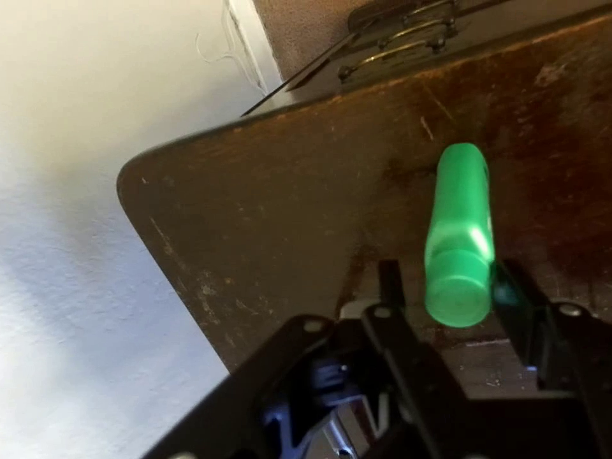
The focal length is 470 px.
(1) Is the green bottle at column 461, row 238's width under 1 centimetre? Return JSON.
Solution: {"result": false}
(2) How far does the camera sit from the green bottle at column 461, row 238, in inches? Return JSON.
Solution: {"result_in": 6.7}
